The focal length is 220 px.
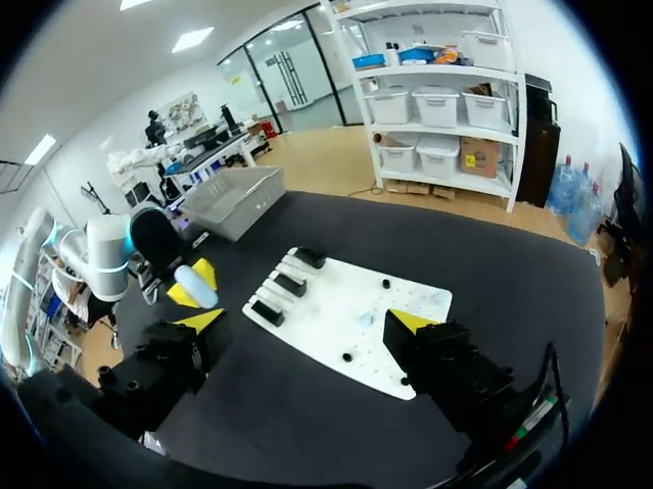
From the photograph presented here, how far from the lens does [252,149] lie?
3324 mm

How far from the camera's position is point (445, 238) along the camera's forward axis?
336 millimetres

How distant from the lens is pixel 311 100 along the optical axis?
3.294 meters

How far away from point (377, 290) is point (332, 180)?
6.419 ft

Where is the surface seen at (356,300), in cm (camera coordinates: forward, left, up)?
(30.3, -4.3, -8.1)

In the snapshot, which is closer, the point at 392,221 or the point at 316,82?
the point at 392,221

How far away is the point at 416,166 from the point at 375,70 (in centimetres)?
81.3

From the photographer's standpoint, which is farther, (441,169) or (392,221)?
(441,169)

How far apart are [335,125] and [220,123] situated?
2.456 meters

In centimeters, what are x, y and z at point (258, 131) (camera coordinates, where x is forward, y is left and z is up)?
(381.4, 137.0, 231.3)

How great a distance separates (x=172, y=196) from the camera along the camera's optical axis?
2560 millimetres

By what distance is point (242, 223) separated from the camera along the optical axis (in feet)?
1.652

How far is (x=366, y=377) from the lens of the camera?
0.223 metres

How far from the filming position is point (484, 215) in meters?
1.253

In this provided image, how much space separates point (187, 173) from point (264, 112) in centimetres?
339.4

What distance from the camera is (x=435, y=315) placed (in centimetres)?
24.9

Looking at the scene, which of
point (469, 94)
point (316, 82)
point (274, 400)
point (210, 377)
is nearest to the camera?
point (274, 400)

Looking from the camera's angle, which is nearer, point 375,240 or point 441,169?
point 375,240

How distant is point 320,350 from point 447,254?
0.243 metres

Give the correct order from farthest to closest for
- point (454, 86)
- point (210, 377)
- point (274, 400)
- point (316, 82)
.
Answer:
1. point (316, 82)
2. point (454, 86)
3. point (210, 377)
4. point (274, 400)

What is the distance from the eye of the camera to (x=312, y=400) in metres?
0.220

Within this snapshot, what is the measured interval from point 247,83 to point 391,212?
490.3cm

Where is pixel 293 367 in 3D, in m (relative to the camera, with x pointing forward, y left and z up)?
(0.260, 0.042, -0.168)
